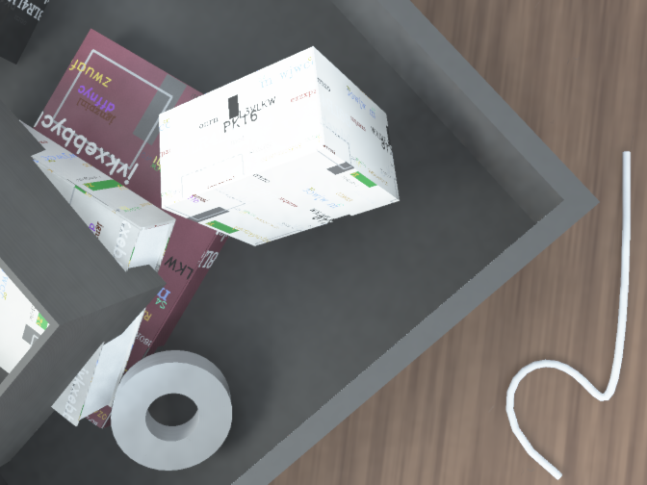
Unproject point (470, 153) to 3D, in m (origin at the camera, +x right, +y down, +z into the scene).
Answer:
(0.092, -0.056, 0.438)

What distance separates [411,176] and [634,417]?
0.20m

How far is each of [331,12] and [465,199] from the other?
0.498 feet

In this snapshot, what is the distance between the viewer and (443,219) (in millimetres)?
438

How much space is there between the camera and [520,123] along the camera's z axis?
12.55 inches

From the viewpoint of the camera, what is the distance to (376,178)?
35.9 cm

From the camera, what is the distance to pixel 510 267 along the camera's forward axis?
0.32 meters

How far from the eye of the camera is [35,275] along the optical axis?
1.069 ft

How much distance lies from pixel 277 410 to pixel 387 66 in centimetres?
23.2

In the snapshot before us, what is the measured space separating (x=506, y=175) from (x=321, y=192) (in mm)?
108

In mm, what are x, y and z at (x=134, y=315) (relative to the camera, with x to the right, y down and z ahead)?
(-106, 41, 397)

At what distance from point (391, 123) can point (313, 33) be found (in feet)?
0.26

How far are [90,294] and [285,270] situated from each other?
0.14 m

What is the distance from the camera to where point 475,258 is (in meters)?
0.43

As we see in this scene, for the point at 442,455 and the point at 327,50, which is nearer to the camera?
the point at 442,455

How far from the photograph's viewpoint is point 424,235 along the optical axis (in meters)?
0.44

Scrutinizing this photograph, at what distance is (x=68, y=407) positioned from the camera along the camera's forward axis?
0.42 meters

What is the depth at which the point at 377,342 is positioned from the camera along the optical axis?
0.44m

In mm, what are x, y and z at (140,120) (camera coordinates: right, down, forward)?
(-118, -79, 457)
